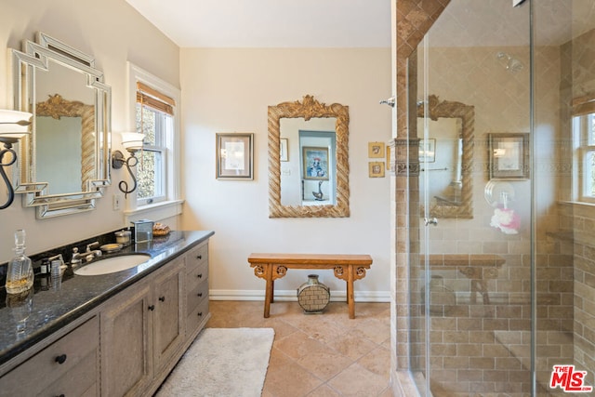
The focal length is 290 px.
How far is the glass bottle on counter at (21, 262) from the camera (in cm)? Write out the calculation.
Opposite edges: (19, 229), (19, 294)
Actual size ≈ 27.5 cm
Apparent size = 294 - 229 = 65 px
Depth = focal length * actual size / apparent size = 290 * 27.5 / 65 = 122.7 cm
